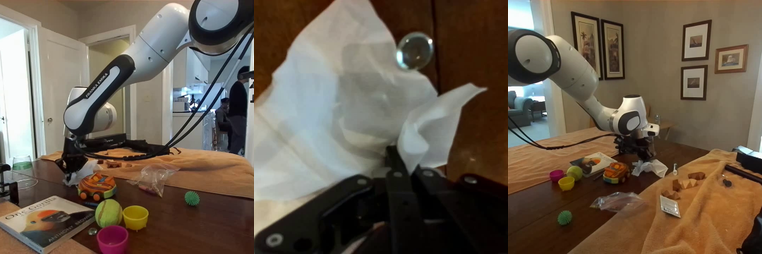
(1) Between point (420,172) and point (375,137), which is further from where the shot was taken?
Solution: I think point (375,137).
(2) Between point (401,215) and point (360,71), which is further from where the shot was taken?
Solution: I think point (360,71).
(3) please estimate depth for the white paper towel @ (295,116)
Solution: Estimated at 14.0 cm.
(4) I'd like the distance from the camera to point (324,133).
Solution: That's 14.8 cm.
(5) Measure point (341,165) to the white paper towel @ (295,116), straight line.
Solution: roughly 4.0 cm
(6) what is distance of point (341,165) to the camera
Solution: Around 15.2 cm.
